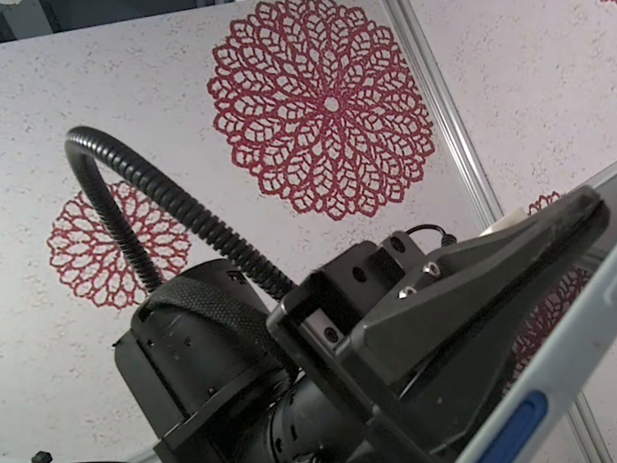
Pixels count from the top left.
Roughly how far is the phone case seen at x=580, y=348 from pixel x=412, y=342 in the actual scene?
0.071 m
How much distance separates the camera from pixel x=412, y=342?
0.145 m
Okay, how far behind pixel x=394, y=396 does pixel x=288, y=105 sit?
0.725 m
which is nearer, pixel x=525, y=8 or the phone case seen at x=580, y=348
the phone case seen at x=580, y=348
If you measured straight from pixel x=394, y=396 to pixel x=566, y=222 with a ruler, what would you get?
0.070 m
